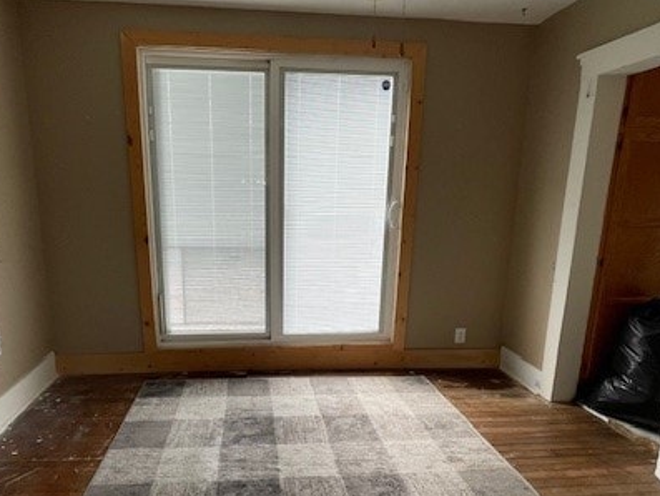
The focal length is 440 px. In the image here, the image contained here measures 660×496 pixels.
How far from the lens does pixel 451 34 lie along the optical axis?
10.5 ft

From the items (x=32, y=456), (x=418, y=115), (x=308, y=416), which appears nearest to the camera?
(x=32, y=456)

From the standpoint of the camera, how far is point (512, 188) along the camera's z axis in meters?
3.40

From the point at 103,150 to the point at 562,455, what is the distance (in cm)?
327

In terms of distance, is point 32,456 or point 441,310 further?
point 441,310

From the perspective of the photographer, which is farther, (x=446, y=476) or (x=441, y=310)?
(x=441, y=310)

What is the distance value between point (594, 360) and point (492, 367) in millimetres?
731

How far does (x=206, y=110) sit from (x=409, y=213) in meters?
1.58

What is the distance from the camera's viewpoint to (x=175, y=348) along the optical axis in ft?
10.3

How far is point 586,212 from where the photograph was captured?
2737mm

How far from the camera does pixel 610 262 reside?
113 inches

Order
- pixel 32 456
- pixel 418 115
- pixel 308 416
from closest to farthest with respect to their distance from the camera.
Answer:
1. pixel 32 456
2. pixel 308 416
3. pixel 418 115

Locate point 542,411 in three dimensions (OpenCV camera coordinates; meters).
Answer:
(1.32, 1.04, 2.78)

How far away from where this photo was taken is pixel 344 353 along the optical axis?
11.0ft

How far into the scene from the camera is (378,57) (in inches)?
124

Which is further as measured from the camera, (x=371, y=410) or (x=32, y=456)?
(x=371, y=410)

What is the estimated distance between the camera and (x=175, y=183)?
3027 millimetres

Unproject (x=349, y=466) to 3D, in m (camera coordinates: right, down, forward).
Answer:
(0.09, 1.09, 2.09)

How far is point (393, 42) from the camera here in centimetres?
314

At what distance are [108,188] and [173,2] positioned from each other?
48.8 inches

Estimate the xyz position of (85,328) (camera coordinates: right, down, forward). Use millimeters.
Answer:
(-1771, 587, 2985)

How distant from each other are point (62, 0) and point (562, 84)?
3.15 m

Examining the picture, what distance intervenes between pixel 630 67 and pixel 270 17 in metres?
2.07
